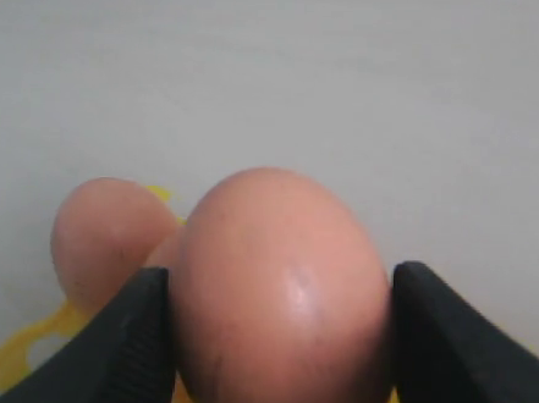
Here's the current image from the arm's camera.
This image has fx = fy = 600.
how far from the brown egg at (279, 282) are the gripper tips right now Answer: The brown egg at (279, 282) is located 0.024 m from the end effector's fingertips.
